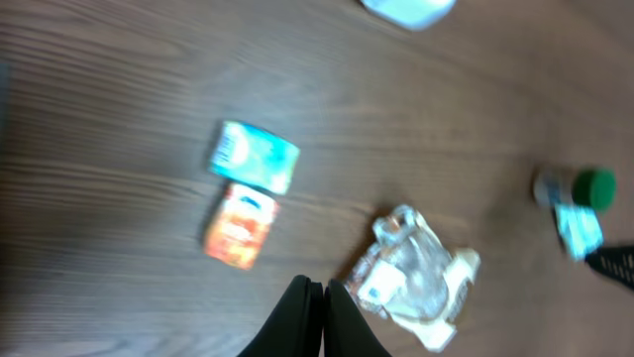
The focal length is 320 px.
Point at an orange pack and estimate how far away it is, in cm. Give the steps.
Pixel: (241, 224)
Edges: (223, 261), (256, 192)
Span in pixels = √((256 - 223)² + (261 - 192)²) = 76 px
Actual span ≈ 7.4 cm
Distance = focal length × actual span / span in pixels = 320 × 7.4 / 76 = 31.2 cm
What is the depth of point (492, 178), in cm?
48.8
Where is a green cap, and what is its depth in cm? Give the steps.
Pixel: (595, 181)
Edges: (573, 190), (614, 190)
Span in pixels = 614 - 573 = 41 px
Actual span ≈ 6.2 cm
Distance = focal length × actual span / span in pixels = 320 × 6.2 / 41 = 48.4 cm
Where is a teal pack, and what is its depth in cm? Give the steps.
Pixel: (254, 158)
Edges: (218, 144), (292, 169)
Span in pixels = √((292 - 218)² + (169 - 144)²) = 78 px
Actual span ≈ 7.5 cm
Distance = focal length × actual span / span in pixels = 320 × 7.5 / 78 = 30.8 cm
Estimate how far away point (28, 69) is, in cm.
25.5
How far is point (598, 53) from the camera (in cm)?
56.6
